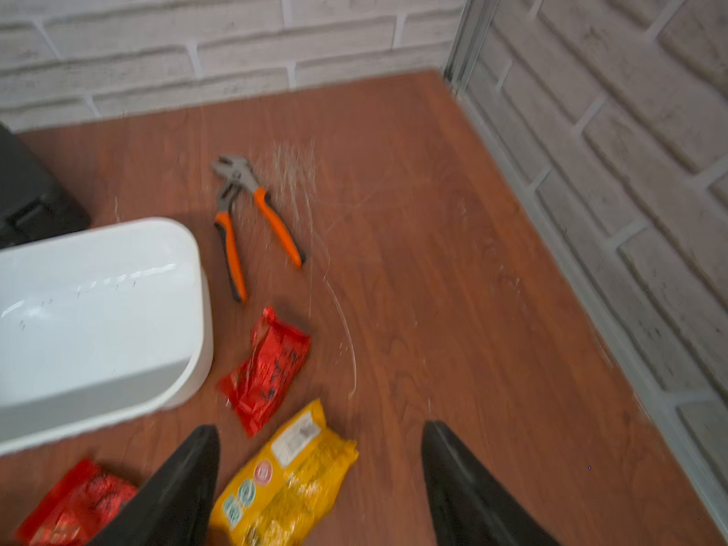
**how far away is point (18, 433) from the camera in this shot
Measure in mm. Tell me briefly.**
Somewhere near 229mm.

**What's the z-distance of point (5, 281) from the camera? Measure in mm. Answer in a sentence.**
Its depth is about 246mm.

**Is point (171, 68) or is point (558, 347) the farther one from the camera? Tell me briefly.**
Point (171, 68).

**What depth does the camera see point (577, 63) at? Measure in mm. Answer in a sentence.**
It's about 362mm away.

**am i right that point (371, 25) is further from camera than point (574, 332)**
yes

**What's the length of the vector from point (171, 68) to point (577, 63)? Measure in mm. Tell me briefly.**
Estimated: 515mm.

